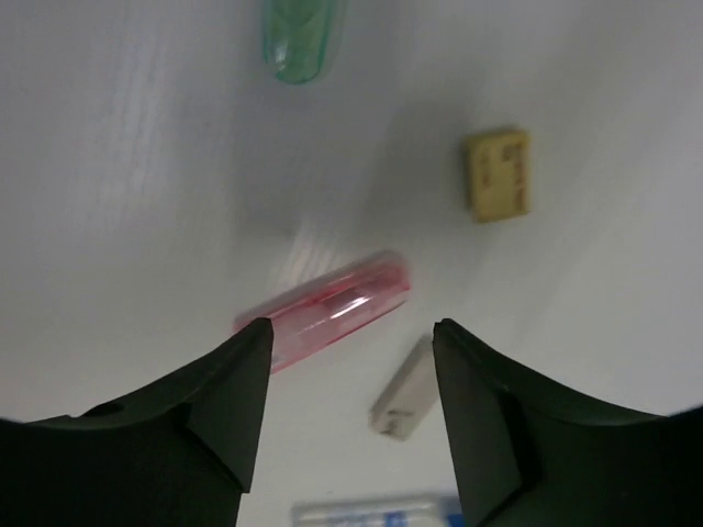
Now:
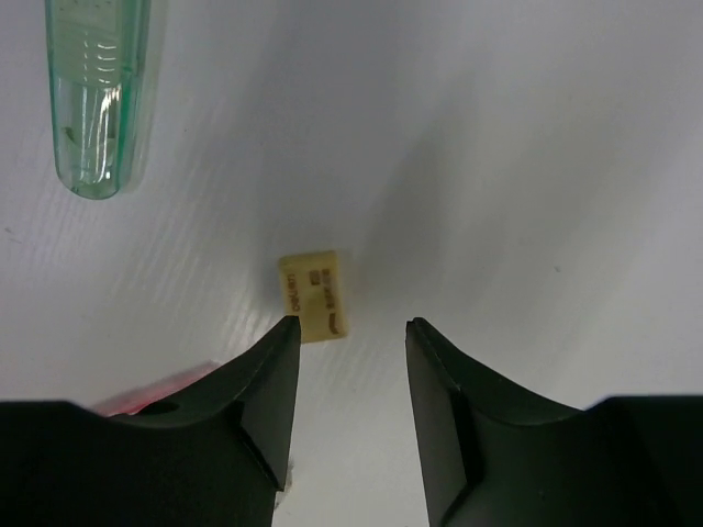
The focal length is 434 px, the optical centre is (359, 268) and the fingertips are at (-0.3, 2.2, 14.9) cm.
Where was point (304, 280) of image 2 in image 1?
[496, 156]
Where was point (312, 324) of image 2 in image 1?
[497, 202]
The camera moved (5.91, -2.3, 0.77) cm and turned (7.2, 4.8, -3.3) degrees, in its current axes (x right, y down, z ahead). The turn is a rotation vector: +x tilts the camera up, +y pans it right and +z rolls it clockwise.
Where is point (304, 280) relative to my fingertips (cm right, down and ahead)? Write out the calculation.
In image 1: (496, 156)
Lens distortion: small
Corrected for the turn = (496, 156) rotated by (-7.2, -4.8, 3.3) degrees = (459, 221)
Disparity in x = 459 - 304 = 155 px
Pixels from centre = 459 - 359 = 100 px
Depth = (focal length * move right - pixels from centre * move ahead) / disparity = (434 * 5.91 - 100 * 0.77) / 155 = (2564.94 - 77) / 155 = 2487.94 / 155 = 16.1 cm
Right of the camera = (x - centre x) * depth / focal length = (304 - 359) * 16.1 / 434 = -2.0 cm
Down from the camera = (y - centre y) * depth / focal length = (280 - 268) * 16.1 / 434 = 0.4 cm
Offset = (right, down, depth) - fingertips = (-2.0, 0.4, 16.1) - (-0.3, 2.2, 14.9) = (-1.7, -1.8, 1.2) cm
Is that point where the fingertips would close? no
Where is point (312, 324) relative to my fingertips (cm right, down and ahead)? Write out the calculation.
In image 1: (497, 202)
Lens distortion: small
Corrected for the turn = (497, 202) rotated by (-7.2, -4.8, 3.3) degrees = (459, 265)
Disparity in x = 459 - 312 = 147 px
Pixels from centre = 459 - 359 = 100 px
Depth = (focal length * move right - pixels from centre * move ahead) / disparity = (434 * 5.91 - 100 * 0.77) / 147 = (2564.94 - 77) / 147 = 2487.94 / 147 = 16.9 cm
Right of the camera = (x - centre x) * depth / focal length = (312 - 359) * 16.9 / 434 = -1.8 cm
Down from the camera = (y - centre y) * depth / focal length = (324 - 268) * 16.9 / 434 = 2.2 cm
Offset = (right, down, depth) - fingertips = (-1.8, 2.2, 16.9) - (-0.3, 2.2, 14.9) = (-1.5, 0.0, 2.0) cm
Is that point where the fingertips would close? maybe
